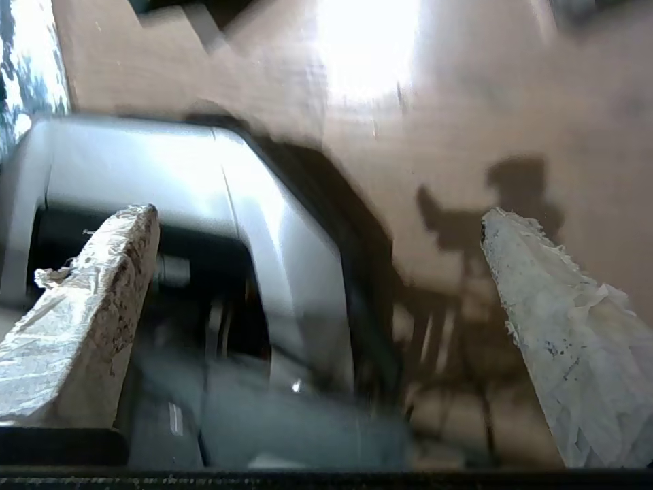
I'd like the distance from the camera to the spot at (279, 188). 441 millimetres
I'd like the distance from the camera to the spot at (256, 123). 677 millimetres
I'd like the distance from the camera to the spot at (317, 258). 457 millimetres
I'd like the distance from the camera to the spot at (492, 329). 719 millimetres
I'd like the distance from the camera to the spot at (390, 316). 750 millimetres
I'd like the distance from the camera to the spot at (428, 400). 795 millimetres
